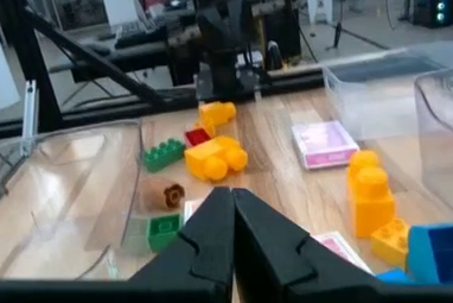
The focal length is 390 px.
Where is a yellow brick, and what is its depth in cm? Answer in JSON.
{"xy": [389, 238], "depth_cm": 30.9}
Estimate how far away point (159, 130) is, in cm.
68.4
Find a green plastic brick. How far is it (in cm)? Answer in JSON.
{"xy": [167, 152], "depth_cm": 55.2}
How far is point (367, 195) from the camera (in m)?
0.330
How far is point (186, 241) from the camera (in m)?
0.072
